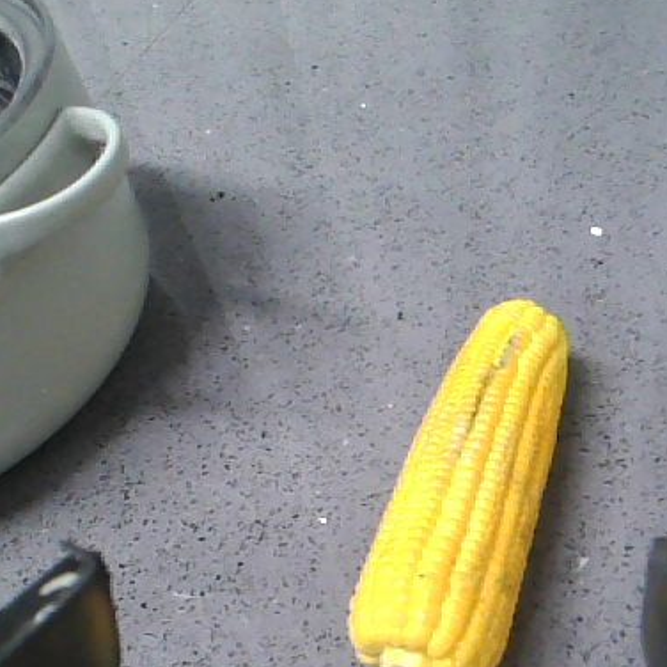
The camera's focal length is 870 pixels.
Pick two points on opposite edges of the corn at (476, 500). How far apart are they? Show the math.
Actual span ≈ 4.7 cm
Edges: (399, 477), (537, 519)
Apparent span = √((537 - 399)² + (519 - 477)²) = 144 px
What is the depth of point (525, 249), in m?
0.426
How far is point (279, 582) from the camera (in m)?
0.317
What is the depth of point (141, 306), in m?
0.392
